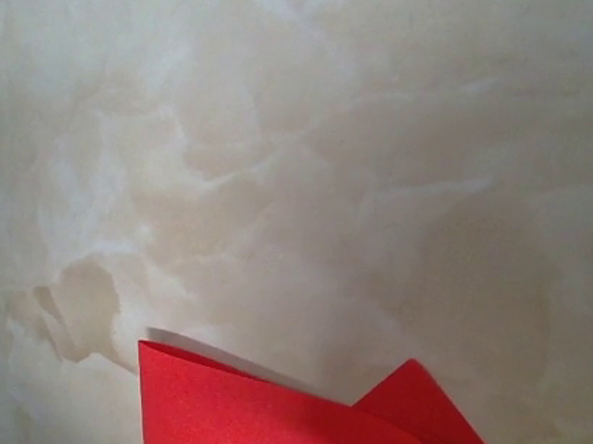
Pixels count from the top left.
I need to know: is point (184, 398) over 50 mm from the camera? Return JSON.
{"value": true}
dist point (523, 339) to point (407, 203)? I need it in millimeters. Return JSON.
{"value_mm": 25}
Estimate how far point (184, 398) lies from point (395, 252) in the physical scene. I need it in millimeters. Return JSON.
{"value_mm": 61}
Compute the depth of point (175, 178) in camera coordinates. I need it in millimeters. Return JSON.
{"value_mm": 116}
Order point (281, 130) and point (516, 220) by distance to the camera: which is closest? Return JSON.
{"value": "point (516, 220)"}
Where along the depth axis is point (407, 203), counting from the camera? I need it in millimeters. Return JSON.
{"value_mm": 84}
